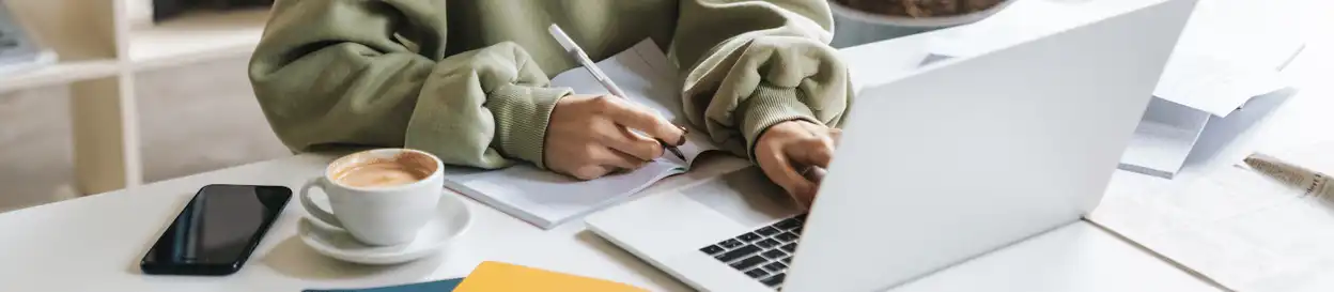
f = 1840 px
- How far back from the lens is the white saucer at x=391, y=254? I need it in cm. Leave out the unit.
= 143.6
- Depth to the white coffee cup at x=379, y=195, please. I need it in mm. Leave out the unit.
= 1414
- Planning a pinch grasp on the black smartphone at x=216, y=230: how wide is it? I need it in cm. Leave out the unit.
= 7.0
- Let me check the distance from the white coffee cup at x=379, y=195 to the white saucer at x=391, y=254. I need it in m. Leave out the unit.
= 0.052
